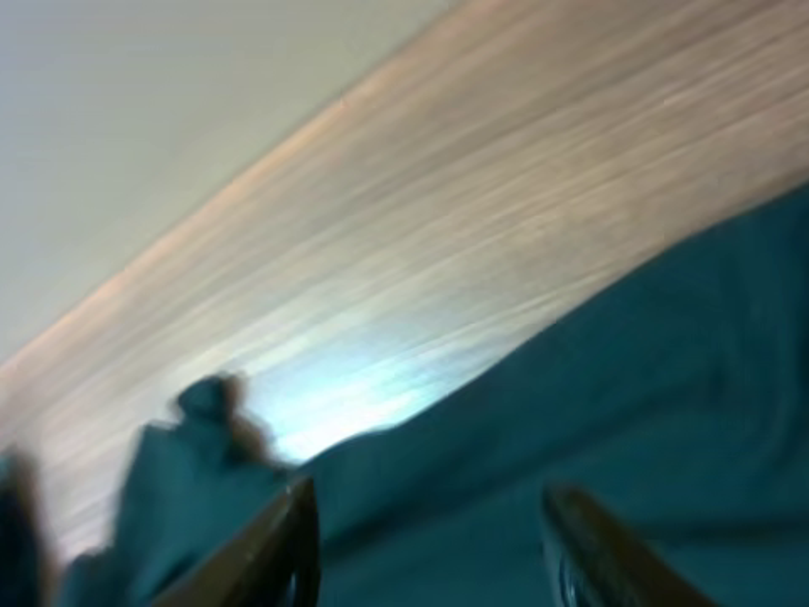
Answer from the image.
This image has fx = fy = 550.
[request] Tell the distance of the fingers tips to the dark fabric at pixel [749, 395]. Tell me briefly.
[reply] I estimate 17.6 cm.
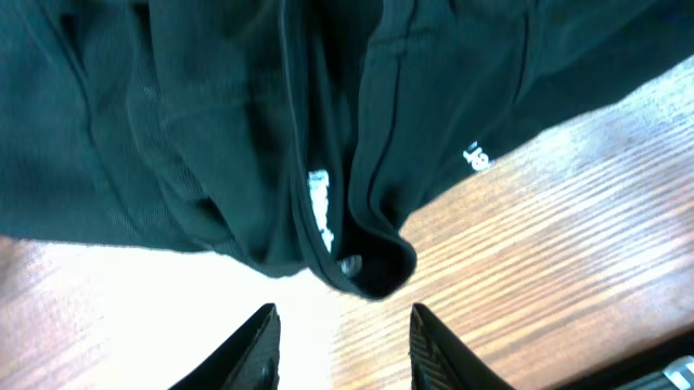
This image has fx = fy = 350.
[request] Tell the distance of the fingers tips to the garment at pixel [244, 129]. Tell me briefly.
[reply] I estimate 8.5 cm.
